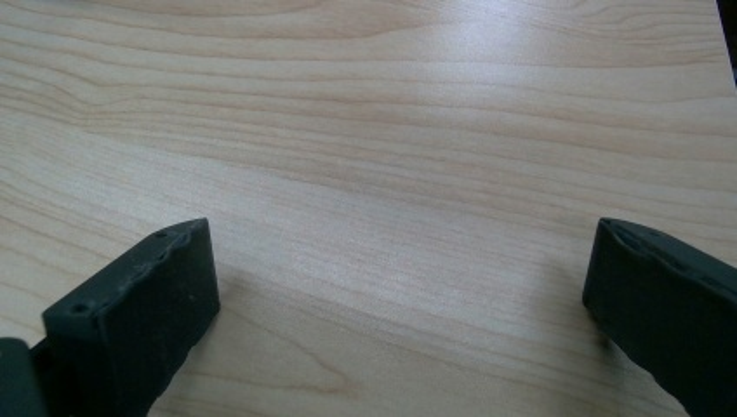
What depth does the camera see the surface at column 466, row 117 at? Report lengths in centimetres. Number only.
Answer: 12.2
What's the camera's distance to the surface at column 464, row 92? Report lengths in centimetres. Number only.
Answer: 12.7
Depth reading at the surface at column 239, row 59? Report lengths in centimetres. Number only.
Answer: 13.4
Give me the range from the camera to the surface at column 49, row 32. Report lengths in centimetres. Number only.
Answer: 14.0
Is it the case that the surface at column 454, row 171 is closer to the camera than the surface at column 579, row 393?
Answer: no
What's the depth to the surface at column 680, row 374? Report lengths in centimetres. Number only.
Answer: 6.2
